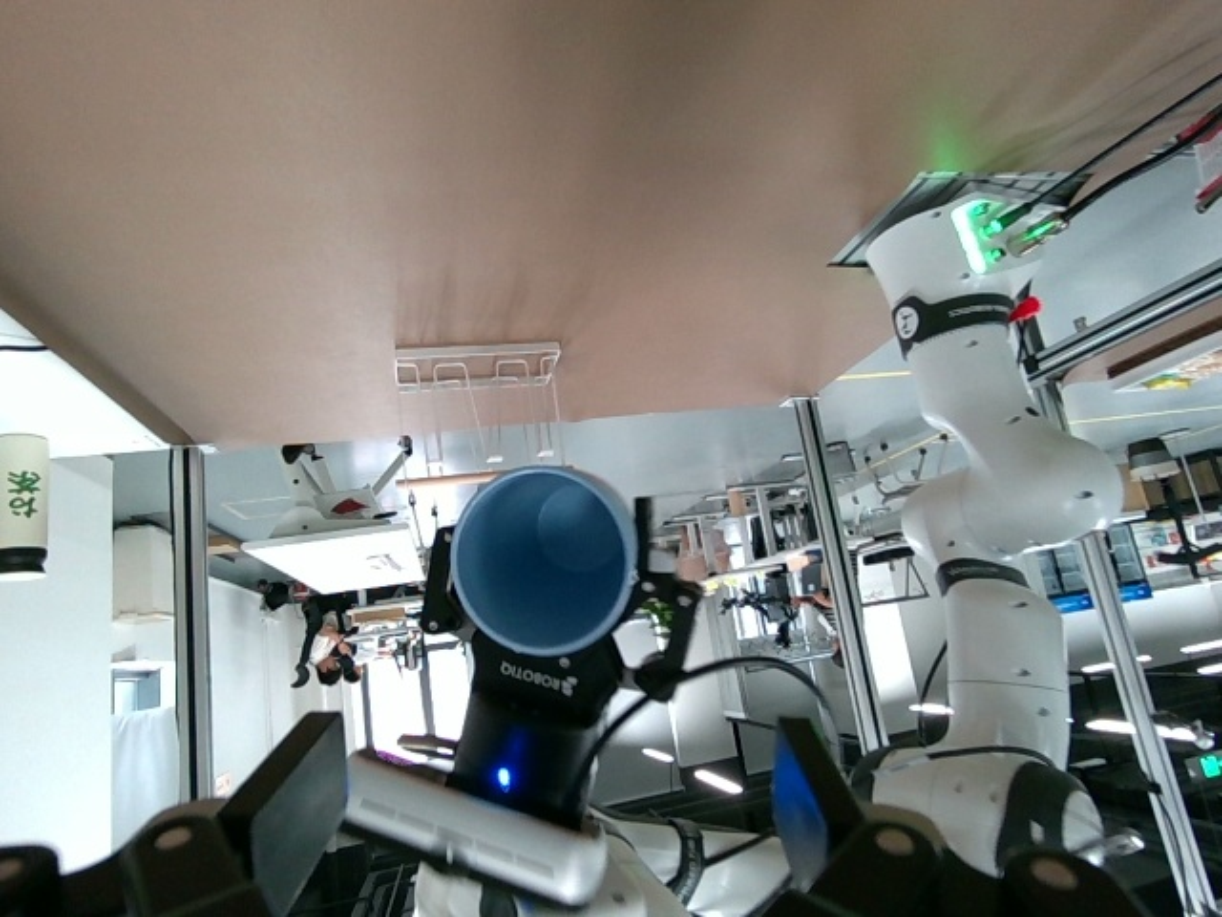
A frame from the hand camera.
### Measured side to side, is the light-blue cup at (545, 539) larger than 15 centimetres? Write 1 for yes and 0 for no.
0

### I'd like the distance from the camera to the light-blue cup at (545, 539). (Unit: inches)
Looks like 13.5 inches.

